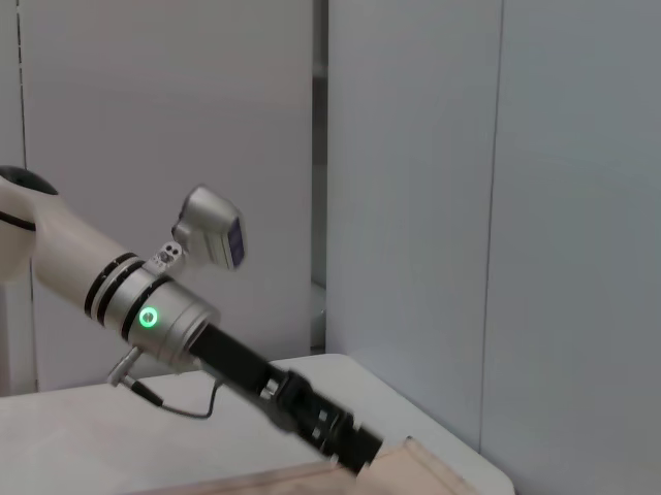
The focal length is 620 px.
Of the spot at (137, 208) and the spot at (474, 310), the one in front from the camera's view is the spot at (474, 310).
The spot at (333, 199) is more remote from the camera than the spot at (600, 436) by 15.5 inches.
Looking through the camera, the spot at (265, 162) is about 34.4 inches away.
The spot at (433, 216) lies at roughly 26.8 inches from the camera.
